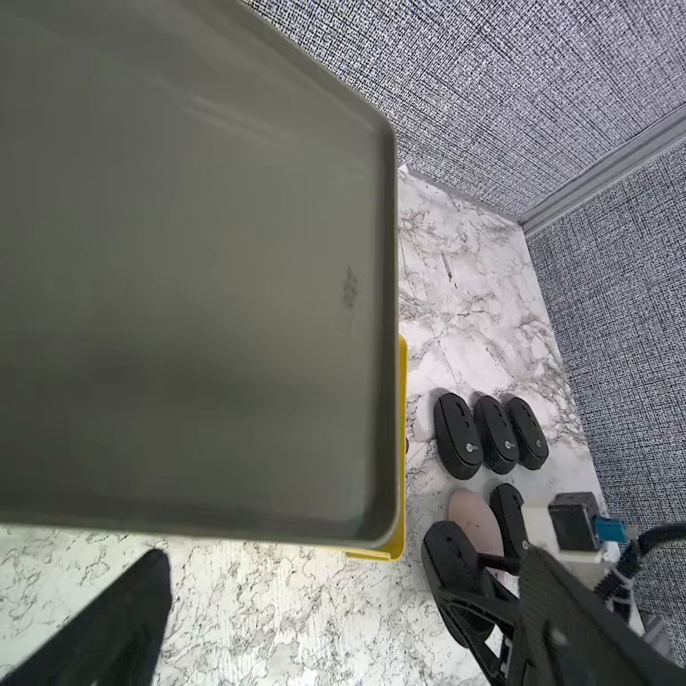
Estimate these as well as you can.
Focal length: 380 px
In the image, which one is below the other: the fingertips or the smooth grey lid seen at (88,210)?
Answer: The fingertips.
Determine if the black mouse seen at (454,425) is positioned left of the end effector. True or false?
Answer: False.
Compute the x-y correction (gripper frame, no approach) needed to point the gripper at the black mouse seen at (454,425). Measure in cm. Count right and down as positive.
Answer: [14.1, 19.3]
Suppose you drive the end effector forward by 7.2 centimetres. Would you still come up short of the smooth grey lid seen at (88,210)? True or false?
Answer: False.
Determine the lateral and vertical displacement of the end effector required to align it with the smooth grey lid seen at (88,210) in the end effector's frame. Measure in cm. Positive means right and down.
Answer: [-7.3, -7.1]
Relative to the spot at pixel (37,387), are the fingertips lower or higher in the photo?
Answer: Lower.
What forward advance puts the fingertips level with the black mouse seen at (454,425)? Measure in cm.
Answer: 30.2
